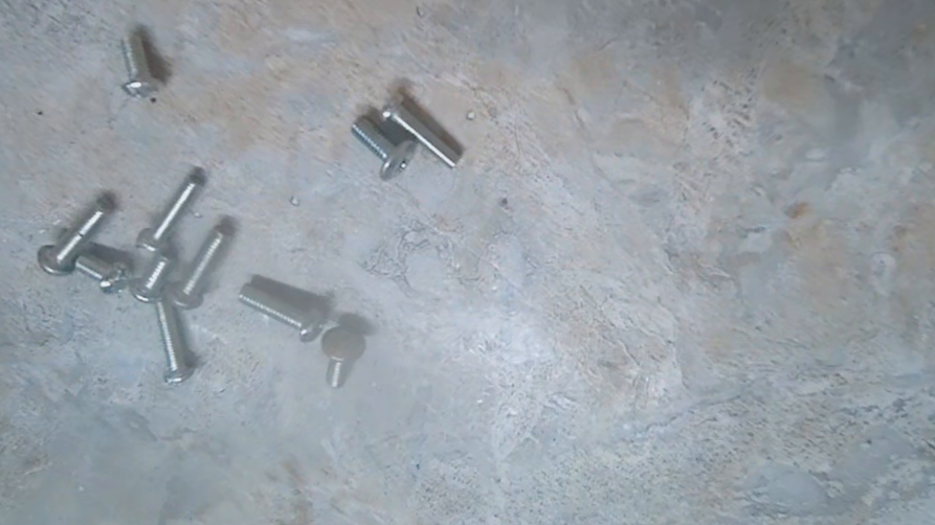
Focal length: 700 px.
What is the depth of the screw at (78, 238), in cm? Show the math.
True size ≈ 2.5 cm
Opposite edges: (44, 270), (114, 207)
Apparent size = √((114 − 44)² + (270 − 207)²) = 94 px
Depth = focal length × true size ÷ apparent size = 700 × 2.5 ÷ 94 = 18.6 cm
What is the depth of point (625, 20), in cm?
17.0
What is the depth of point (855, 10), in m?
0.166
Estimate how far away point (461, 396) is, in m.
0.201
